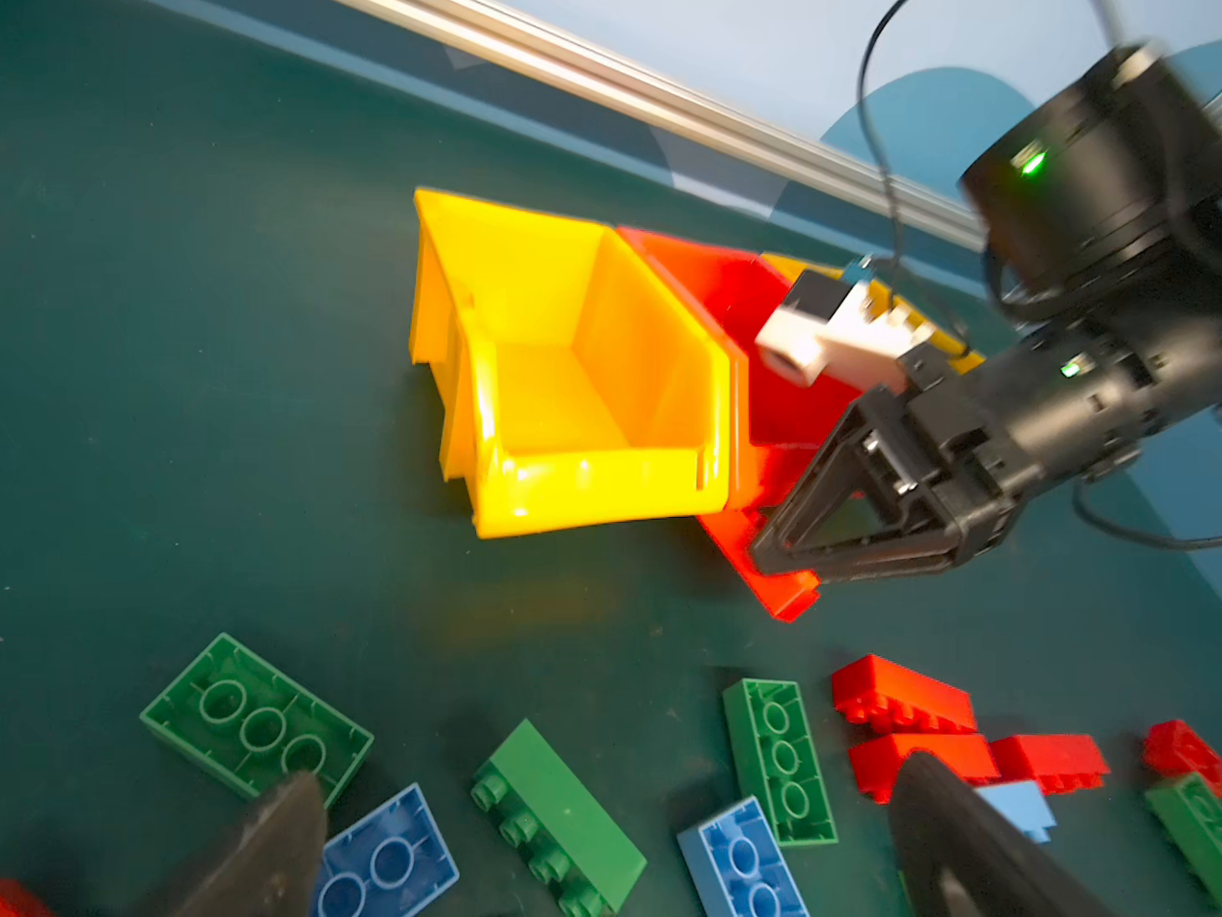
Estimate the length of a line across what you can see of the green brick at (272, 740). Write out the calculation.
Actual span ≈ 6.3 cm
Opposite edges: (179, 676), (342, 789)
Span in the image = √((342 - 179)² + (789 - 676)²) = 198 px
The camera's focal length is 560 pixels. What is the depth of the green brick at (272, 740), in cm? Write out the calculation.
Depth = focal length · actual span / span in the image = 560 · 6.3 / 198 = 17.8 cm
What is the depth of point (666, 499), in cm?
23.7
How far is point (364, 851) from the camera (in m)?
0.180
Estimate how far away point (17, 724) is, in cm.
17.8
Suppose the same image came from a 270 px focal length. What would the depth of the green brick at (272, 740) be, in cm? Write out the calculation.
Depth = focal length · actual span / span in the image = 270 · 6.3 / 198 = 8.6 cm
